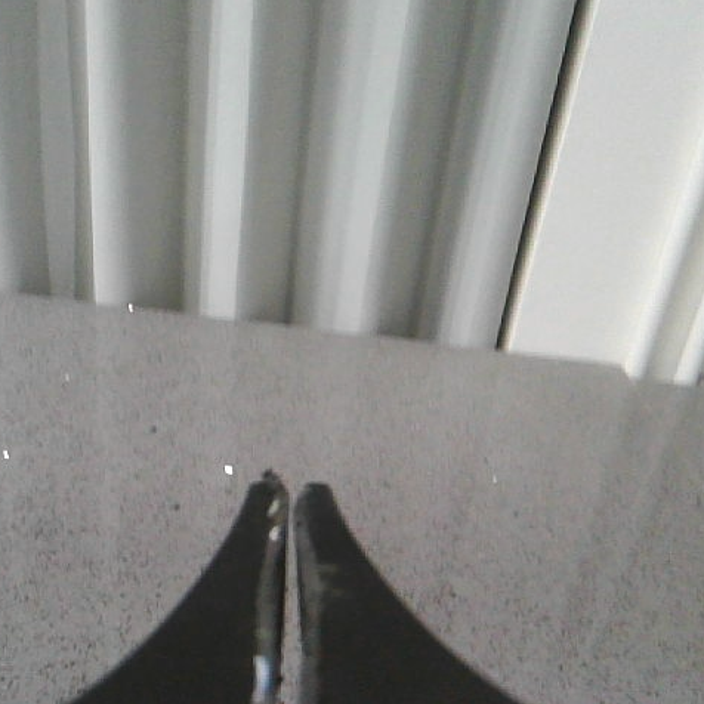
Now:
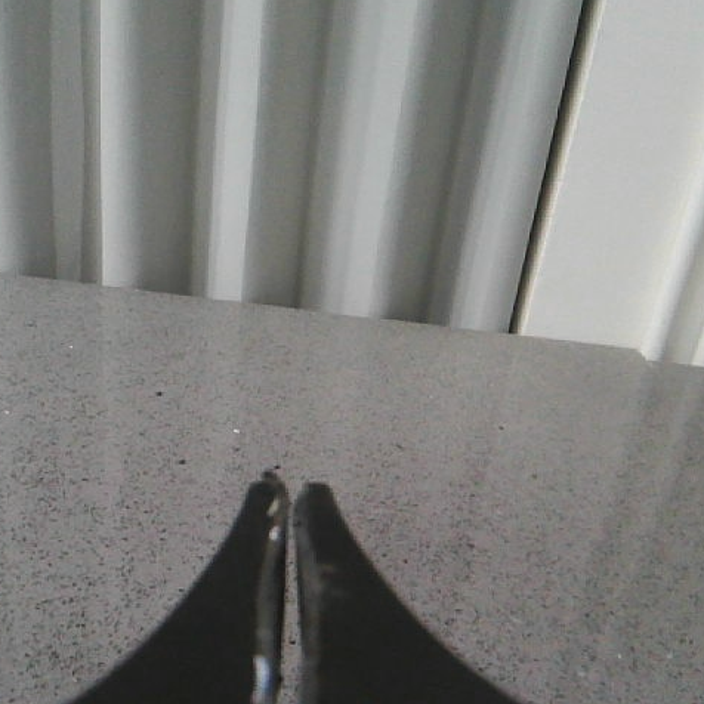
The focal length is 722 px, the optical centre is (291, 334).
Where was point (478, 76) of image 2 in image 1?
[467, 99]
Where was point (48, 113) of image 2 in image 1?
[38, 133]
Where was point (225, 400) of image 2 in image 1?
[218, 434]
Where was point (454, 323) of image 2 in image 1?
[443, 339]
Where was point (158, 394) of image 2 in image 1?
[153, 429]
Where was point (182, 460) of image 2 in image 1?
[176, 505]
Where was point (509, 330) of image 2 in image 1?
[496, 346]
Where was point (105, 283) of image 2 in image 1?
[99, 302]
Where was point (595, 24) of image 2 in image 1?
[584, 52]
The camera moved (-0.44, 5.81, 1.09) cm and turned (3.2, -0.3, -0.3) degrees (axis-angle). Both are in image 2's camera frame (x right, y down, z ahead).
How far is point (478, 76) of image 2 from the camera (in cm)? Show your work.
Match in image 1: (467, 99)
Lens distortion: small
Corrected for the turn = (467, 99) rotated by (-3.2, 0.3, 0.3) degrees = (469, 143)
Parallax in y = 143 - 76 = 67 px
Pixels from centre = 143 - 334 = -191 px
Depth = (focal length * move down - pixels from centre * move ahead) / parallax = (722 * 5.81 - (-191) * 1.09) / 67 = (4194.82 - (-208.19)) / 67 = 4403.01 / 67 = 65.7 cm
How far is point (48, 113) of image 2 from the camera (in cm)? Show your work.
Match in image 1: (38, 133)
Lens distortion: small
Corrected for the turn = (38, 133) rotated by (-3.2, 0.3, 0.3) degrees = (47, 175)
Parallax in y = 175 - 113 = 62 px
Pixels from centre = 175 - 334 = -159 px
Depth = (focal length * move down - pixels from centre * move ahead) / parallax = (722 * 5.81 - (-159) * 1.09) / 62 = (4194.82 - (-173.31)) / 62 = 4368.13 / 62 = 70.5 cm
